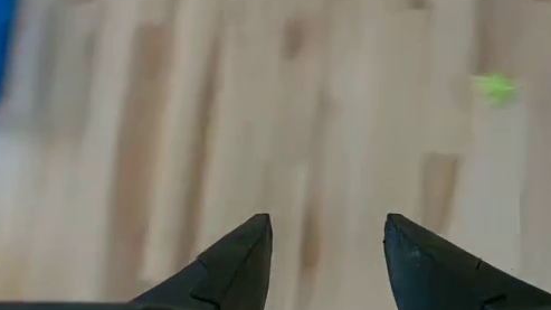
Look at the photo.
How wide is the green trinket near (x=494, y=88), for grasping purposes, in cm?
3.2 cm.
